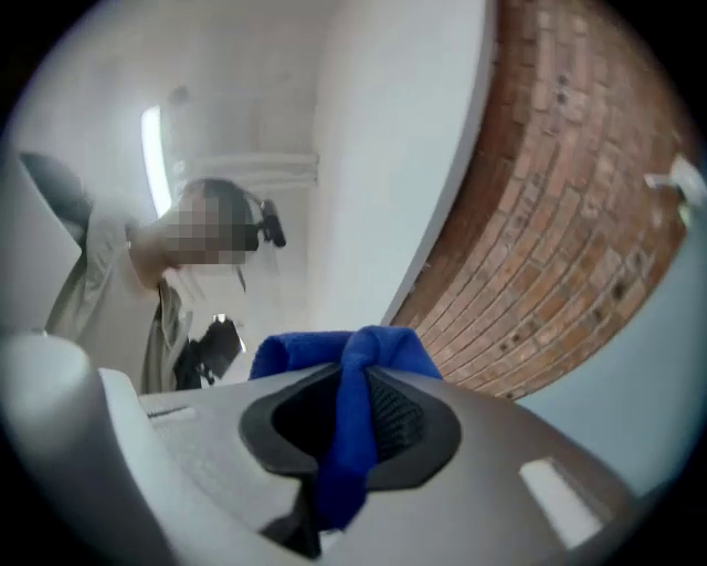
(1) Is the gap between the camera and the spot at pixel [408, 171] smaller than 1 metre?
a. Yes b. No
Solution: a
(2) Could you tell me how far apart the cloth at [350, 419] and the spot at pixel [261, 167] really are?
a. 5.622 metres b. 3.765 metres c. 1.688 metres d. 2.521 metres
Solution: c
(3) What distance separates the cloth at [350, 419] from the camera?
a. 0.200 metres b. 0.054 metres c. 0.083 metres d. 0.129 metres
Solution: c
